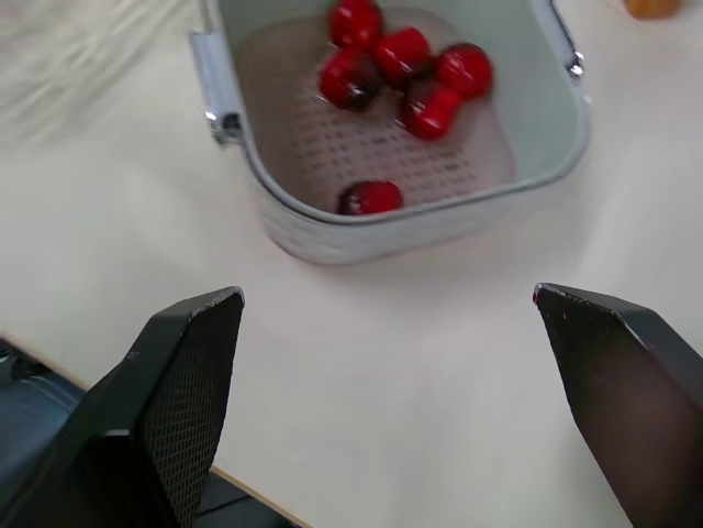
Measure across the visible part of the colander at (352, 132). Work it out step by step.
True size ≈ 14.8 cm
Endpoints: (212, 132), (587, 132)
Size in pixels = 587 − 212 = 375 px
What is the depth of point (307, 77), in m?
0.230
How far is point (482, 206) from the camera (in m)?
0.161
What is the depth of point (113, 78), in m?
0.232
